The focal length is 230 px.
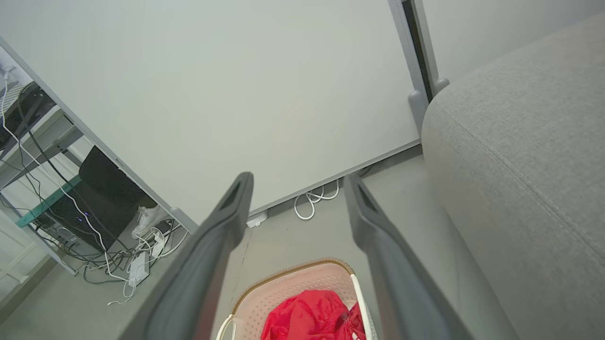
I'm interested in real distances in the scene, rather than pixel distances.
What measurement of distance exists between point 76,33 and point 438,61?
994 millimetres

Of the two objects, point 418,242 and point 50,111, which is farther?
point 50,111

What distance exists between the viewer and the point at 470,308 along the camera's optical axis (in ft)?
1.421

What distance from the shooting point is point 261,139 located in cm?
76.2

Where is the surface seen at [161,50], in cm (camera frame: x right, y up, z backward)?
(-37.5, 32.2, -61.6)

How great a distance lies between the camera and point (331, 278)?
0.512 metres

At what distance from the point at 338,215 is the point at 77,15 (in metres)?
0.936

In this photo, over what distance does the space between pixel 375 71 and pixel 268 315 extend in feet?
2.309

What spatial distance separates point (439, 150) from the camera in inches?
15.14

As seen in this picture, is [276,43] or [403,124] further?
[403,124]

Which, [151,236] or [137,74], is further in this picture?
[151,236]

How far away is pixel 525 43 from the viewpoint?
0.596 metres

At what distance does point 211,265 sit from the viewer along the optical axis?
0.068 meters

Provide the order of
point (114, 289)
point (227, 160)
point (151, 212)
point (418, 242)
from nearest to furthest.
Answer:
point (418, 242) → point (227, 160) → point (114, 289) → point (151, 212)

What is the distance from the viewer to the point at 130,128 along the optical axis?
2.417 feet

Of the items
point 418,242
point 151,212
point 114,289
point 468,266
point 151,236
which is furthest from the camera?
point 151,212

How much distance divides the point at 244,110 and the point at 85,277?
1.666m

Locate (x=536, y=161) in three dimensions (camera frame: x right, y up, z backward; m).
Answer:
(0.236, 0.007, -0.219)

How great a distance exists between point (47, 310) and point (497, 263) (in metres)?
2.325

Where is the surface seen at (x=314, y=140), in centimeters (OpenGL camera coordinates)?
(4.8, 9.2, -76.5)

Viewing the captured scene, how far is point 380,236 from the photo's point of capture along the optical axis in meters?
0.073

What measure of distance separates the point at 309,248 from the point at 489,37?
79.5 cm

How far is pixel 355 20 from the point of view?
580 mm
